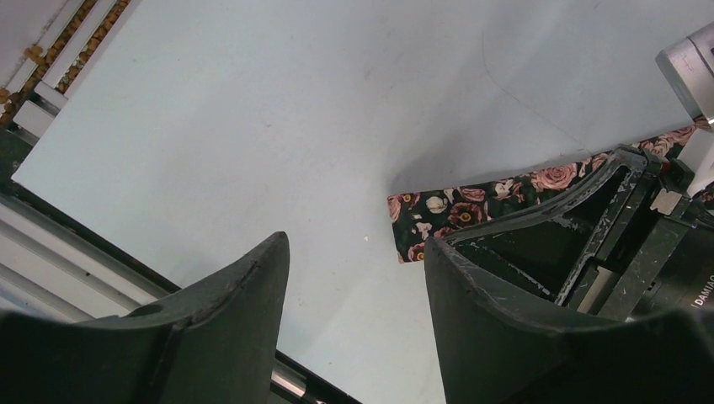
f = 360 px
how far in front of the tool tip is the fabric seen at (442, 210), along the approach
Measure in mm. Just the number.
94

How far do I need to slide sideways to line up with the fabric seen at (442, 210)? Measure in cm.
right by 6.8

